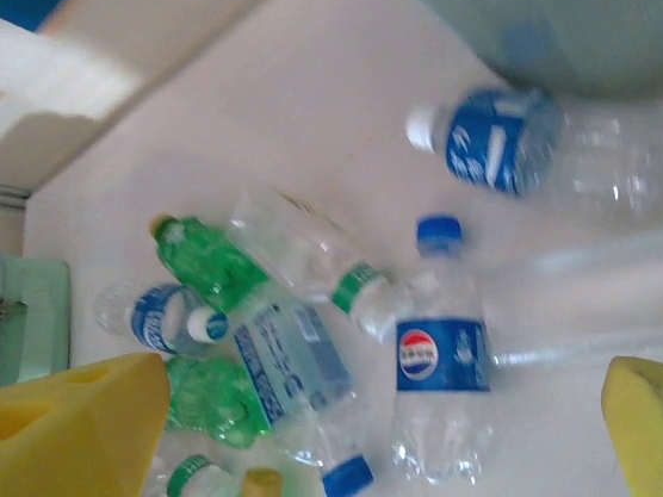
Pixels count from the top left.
<question>The blue label near (441, 350) — how wide is it in reality? Use a full sentence.</question>
<answer>In reality, the blue label near (441, 350) is 0.052 meters wide.</answer>
<question>How much distance lies between the blue cap near (348, 478) and the blue label near (441, 350), point to point? Use a full sentence.</question>
<answer>The distance of the blue cap near (348, 478) from the blue label near (441, 350) is about 0.115 meters.</answer>
<question>What is the Euclidean distance between the Pepsi bottle near (444, 422) and the green bottle near (194, 249)? Use a full sentence.</question>
<answer>The 3D distance between the Pepsi bottle near (444, 422) and the green bottle near (194, 249) comes to 0.262 meters.</answer>
